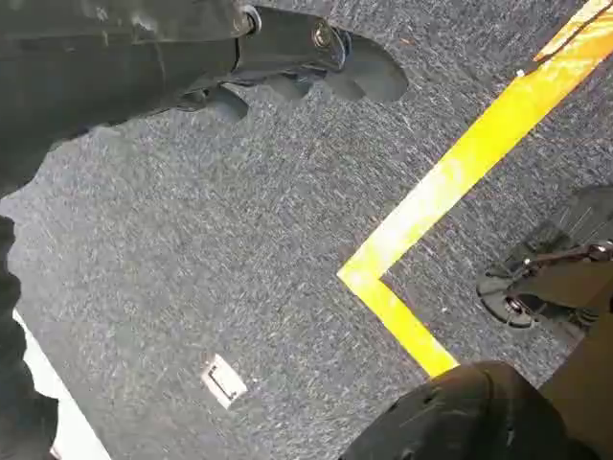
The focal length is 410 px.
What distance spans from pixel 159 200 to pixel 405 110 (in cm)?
62.5

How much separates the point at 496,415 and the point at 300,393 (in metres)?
0.86

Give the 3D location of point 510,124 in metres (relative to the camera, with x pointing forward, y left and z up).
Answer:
(0.589, -0.292, 0.152)

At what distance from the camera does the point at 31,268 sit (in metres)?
1.37

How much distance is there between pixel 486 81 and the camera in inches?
23.48

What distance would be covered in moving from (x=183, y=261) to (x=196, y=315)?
5.51 inches

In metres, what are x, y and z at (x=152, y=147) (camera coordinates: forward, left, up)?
(0.980, 0.364, 0.196)

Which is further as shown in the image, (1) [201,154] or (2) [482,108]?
(1) [201,154]

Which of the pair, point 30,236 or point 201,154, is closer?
point 201,154

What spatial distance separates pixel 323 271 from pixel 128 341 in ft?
2.26

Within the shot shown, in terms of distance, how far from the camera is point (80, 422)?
142.6cm

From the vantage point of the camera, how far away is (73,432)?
1.44 m

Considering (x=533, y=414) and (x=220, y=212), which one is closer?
(x=533, y=414)

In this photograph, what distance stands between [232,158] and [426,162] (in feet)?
1.34

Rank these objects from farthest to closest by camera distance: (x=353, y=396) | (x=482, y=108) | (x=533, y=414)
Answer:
(x=353, y=396), (x=482, y=108), (x=533, y=414)

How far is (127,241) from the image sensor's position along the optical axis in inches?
42.80

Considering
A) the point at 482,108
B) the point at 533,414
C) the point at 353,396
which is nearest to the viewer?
the point at 533,414

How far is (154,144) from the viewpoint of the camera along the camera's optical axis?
974mm

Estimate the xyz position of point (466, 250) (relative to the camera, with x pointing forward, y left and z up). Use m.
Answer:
(0.659, -0.257, -0.033)

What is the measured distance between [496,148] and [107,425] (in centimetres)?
138.5

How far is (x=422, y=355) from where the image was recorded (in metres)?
0.74

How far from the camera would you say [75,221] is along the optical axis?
46.85 inches

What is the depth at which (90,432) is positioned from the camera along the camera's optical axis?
1.40 metres
